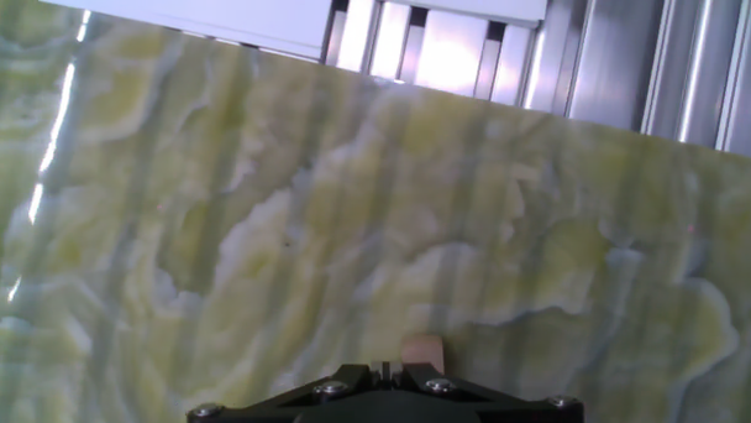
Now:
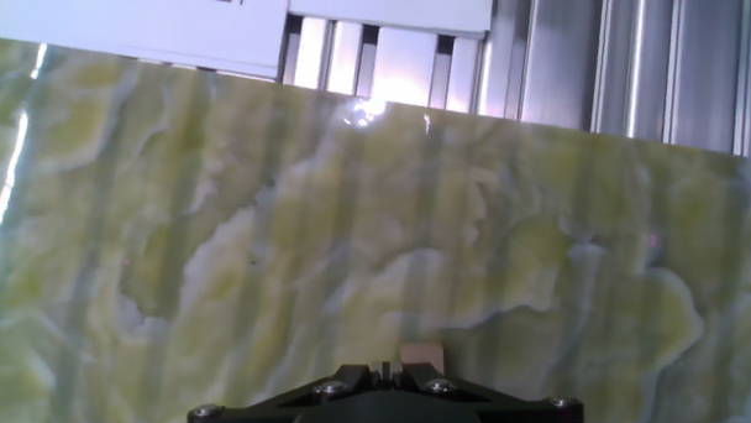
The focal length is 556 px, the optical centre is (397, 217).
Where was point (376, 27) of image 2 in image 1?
[424, 10]
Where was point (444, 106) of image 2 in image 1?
[489, 96]
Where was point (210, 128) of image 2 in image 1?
[251, 106]
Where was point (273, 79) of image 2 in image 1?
[316, 60]
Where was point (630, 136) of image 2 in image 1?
[682, 138]
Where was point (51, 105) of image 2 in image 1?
[95, 75]
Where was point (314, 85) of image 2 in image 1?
[357, 68]
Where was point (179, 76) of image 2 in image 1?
[223, 51]
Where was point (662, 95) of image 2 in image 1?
[721, 98]
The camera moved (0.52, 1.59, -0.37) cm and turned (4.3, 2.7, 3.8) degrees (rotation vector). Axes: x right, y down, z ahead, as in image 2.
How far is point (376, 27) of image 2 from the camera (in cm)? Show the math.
Same point in image 1: (424, 10)
Lens distortion: small
Corrected for the turn = (424, 10) rotated by (-4.3, -2.7, -3.8) degrees = (385, 56)
Disparity in y = 56 − 27 = 29 px
Pixels from centre = 56 − 217 = -161 px
Depth = (focal length × move down − pixels from centre × move ahead) / disparity = (556 × 1.59 − (-161) × (-0.37)) / 29 = (884.04 − 59.57) / 29 = 824.47 / 29 = 28.4 cm
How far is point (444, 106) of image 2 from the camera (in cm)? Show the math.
Same point in image 1: (489, 96)
Lens distortion: small
Corrected for the turn = (489, 96) rotated by (-4.3, -2.7, -3.8) degrees = (455, 135)
Disparity in y = 135 − 106 = 29 px
Pixels from centre = 135 − 217 = -82 px
Depth = (focal length × move down − pixels from centre × move ahead) / disparity = (556 × 1.59 − (-82) × (-0.37)) / 29 = (884.04 − 30.34) / 29 = 853.7 / 29 = 29.4 cm
